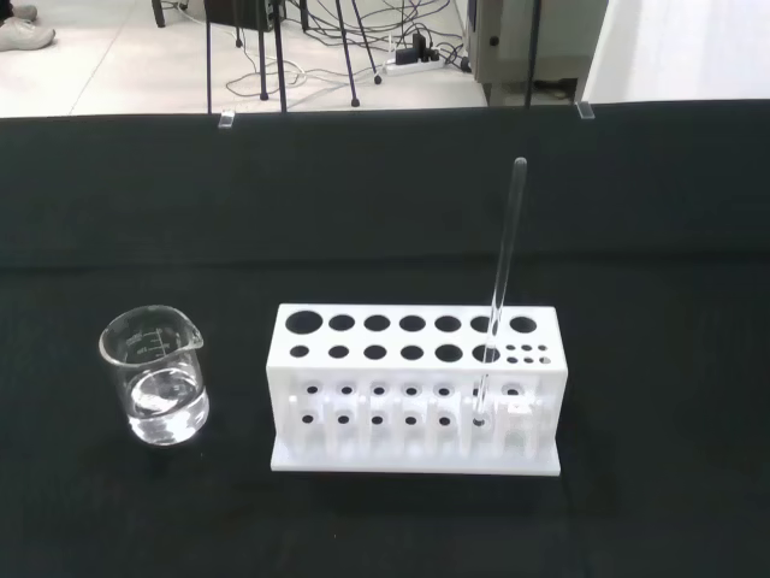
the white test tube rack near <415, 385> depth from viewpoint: 56.2 cm
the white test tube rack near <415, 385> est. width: 13.3 cm
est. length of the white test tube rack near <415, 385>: 22.8 cm
